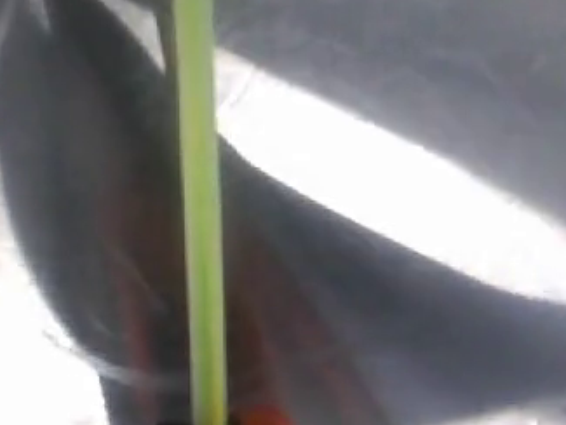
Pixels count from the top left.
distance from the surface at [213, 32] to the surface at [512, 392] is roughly 7 centimetres
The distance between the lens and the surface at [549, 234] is 13 centimetres.
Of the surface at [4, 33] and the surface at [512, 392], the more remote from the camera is the surface at [512, 392].
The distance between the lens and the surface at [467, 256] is 13 centimetres.
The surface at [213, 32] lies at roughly 12 centimetres from the camera.
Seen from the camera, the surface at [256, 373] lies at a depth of 13 centimetres.
